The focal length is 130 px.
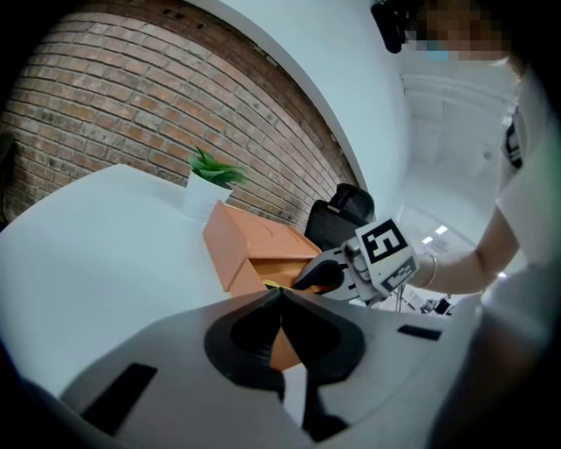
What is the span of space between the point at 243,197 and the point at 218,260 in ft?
1.83

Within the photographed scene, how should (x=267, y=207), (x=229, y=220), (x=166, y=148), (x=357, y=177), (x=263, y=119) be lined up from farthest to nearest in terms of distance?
(x=357, y=177) → (x=267, y=207) → (x=263, y=119) → (x=166, y=148) → (x=229, y=220)

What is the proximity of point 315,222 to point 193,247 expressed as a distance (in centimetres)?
75.7

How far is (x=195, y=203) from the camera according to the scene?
0.838 ft

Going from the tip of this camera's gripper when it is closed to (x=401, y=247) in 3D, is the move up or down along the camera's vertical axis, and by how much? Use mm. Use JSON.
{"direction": "up", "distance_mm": 23}

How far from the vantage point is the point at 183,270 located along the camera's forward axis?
152mm

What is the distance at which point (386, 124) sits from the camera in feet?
2.88

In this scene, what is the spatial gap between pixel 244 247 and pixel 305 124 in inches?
32.02

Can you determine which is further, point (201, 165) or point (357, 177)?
point (357, 177)

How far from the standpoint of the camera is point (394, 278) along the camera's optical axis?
130 millimetres

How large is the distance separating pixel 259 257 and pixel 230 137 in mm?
585

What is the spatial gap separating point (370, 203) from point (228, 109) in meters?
0.80

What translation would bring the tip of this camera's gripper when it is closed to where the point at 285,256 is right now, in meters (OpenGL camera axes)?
(0.001, 0.000, -0.105)

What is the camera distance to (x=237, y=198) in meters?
0.68

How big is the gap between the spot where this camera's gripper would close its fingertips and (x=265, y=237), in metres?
0.13

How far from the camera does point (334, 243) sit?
0.70 metres

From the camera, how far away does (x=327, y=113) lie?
0.59m

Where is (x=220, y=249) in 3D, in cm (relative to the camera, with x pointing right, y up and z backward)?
(-9.2, -3.9, -19.3)

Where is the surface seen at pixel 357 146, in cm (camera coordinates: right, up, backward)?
(55.7, 56.8, -79.7)

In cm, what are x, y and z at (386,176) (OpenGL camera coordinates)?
(136.1, 61.4, -138.1)

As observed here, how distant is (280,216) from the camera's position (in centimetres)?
91.4

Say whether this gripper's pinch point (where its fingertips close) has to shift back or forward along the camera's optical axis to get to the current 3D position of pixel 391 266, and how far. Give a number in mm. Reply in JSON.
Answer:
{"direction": "forward", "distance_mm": 26}

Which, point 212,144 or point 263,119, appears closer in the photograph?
point 212,144

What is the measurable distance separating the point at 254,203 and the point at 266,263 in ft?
1.87

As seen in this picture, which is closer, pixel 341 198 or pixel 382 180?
pixel 341 198

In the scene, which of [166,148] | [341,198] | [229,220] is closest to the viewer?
[229,220]

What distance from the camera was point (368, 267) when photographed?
155 mm
